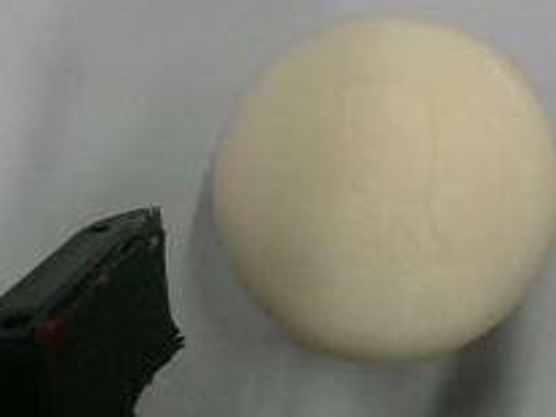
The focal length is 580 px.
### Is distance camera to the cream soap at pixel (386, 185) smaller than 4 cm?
No

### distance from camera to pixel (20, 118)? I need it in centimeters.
About 15.4 cm

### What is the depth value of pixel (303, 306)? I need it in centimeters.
About 10.0 cm

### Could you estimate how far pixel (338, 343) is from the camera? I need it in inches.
About 3.9 in

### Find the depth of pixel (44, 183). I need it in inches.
About 6.0 in

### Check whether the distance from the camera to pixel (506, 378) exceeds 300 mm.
No

